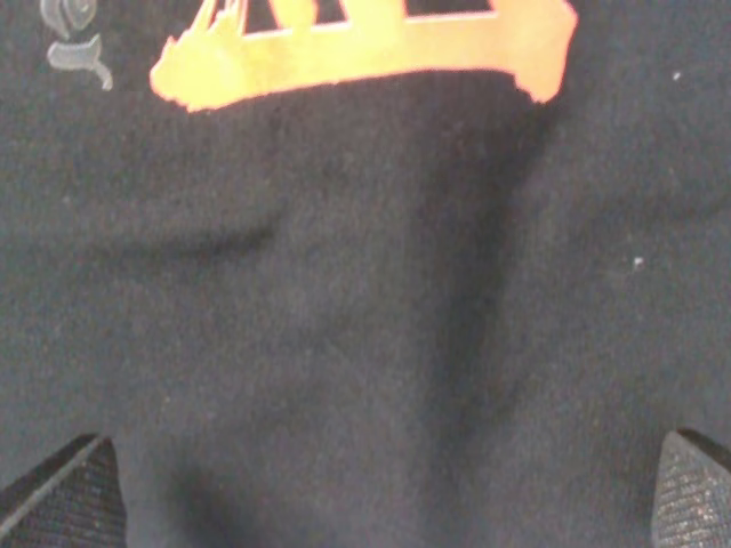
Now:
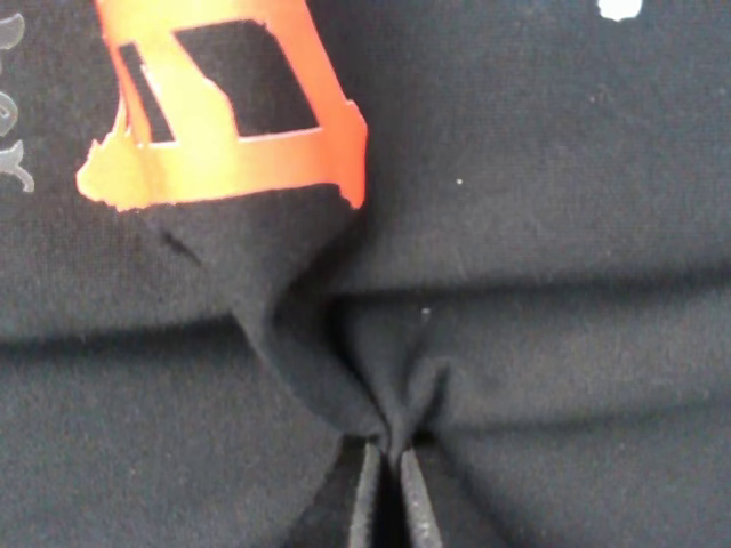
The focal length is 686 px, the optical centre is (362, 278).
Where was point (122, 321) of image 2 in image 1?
[232, 225]
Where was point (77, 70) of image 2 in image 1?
out of view
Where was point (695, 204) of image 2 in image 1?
out of view
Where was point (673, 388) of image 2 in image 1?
out of view
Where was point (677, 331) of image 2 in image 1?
out of view
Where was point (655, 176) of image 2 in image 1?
out of view
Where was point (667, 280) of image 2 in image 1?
out of view
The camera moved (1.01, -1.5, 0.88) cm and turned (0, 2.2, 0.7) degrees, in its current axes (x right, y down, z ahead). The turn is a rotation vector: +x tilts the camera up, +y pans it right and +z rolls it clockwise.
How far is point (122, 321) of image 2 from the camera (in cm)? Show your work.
Match in image 1: (232, 225)
Lens distortion: small
Corrected for the turn = (232, 225) rotated by (0, -2.2, -0.7) degrees = (204, 226)
Parallax in y = 226 − 321 = -95 px
Pixels from centre = 226 − 278 = -52 px
Depth = (focal length × move down − pixels from centre × move ahead) ÷ parallax = (686 × (-1.5) − (-52) × 0.88) ÷ (-95) = (-1029 − (-45.76)) ÷ (-95) = -983.24 ÷ (-95) = 10.3 cm
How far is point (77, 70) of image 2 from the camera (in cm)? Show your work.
Match in image 1: out of view, so can't triangulate
Depth ≈ 9.7 cm
